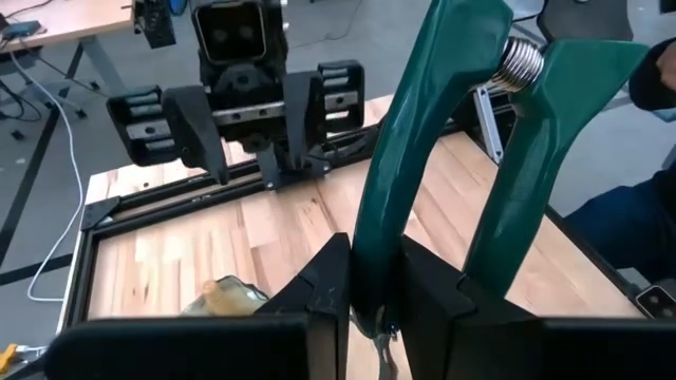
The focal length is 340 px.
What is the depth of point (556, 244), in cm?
52.2
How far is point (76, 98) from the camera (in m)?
2.52
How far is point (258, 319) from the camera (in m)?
0.04
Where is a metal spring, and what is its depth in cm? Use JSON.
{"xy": [522, 62], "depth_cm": 8.2}
